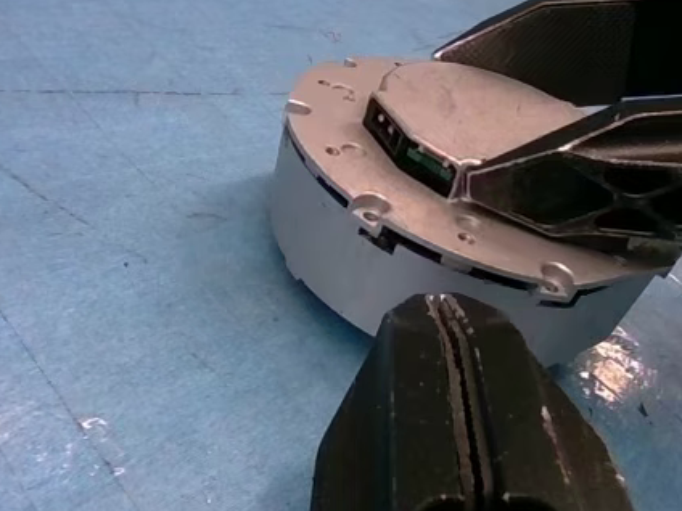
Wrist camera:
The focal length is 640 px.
**depth from camera for pixel (153, 466)
(Unit: centimeters) Return JSON.**
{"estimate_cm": 10.4}

**What's the z-distance of pixel (620, 158) from the camera, in centimeters? Return JSON.**
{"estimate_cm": 10.0}

**What is the distance between the camera and pixel (253, 222), in centimeters? Return JSON.**
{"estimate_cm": 15.8}

